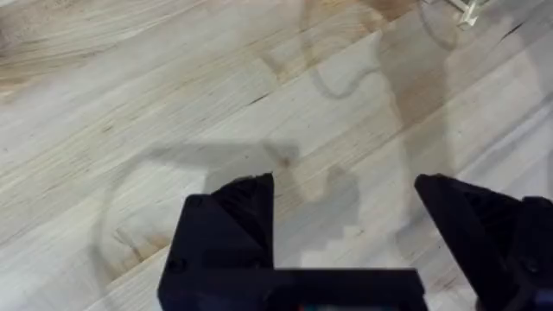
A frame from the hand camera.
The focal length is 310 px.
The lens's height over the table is 37.8 cm.
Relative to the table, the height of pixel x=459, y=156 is 0.0 cm.
